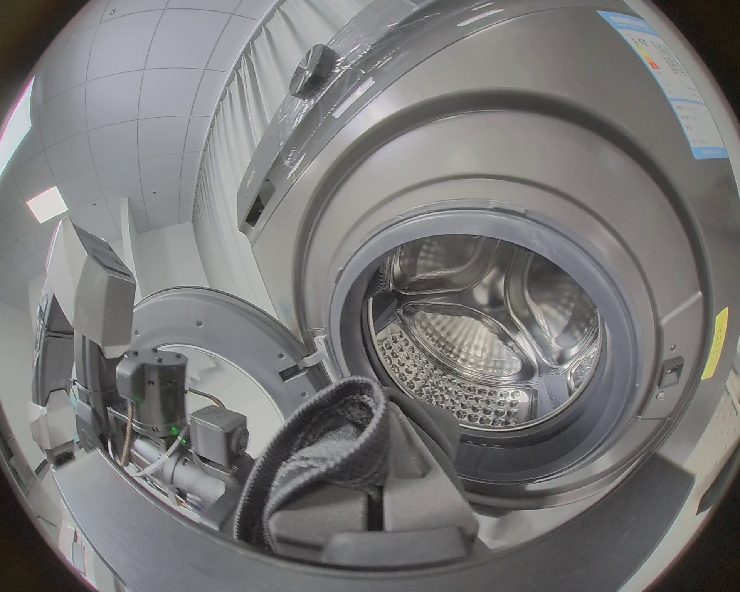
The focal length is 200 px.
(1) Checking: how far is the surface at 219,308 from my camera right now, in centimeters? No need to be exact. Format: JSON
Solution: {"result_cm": 25}
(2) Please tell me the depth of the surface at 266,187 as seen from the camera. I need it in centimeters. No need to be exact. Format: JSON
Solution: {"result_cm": 24}
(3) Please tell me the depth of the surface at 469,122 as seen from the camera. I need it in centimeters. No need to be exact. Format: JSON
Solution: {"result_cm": 10}
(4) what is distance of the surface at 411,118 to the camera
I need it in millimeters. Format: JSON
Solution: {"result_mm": 111}
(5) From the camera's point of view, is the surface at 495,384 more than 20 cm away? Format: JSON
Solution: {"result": true}
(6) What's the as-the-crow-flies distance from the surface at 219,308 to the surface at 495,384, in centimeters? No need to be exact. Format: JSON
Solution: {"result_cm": 60}
